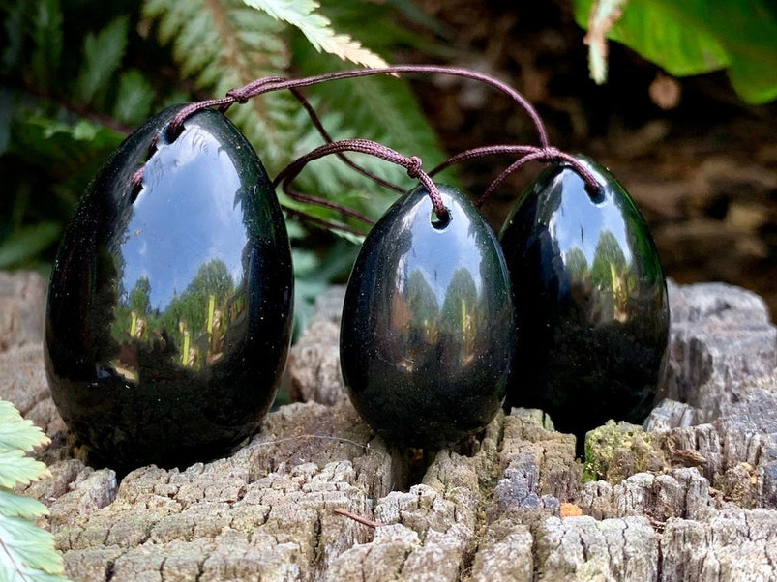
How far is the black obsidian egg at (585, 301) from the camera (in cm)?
19.9
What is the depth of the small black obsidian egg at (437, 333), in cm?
18.5
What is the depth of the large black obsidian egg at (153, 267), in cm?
18.4
